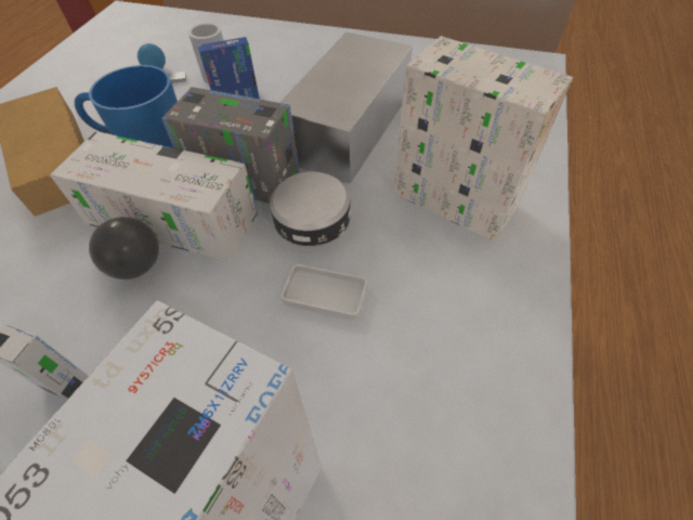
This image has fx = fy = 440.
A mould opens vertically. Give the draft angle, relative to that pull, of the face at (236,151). 0°
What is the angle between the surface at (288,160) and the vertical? 0°
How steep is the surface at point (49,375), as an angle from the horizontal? 90°
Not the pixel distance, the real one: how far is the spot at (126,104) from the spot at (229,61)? 14.2 centimetres
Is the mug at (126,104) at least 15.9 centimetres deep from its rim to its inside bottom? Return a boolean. false
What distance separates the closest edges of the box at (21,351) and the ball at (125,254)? 8.5 centimetres
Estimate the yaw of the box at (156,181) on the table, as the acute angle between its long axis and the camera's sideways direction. 18°
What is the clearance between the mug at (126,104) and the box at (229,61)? 5.4 centimetres
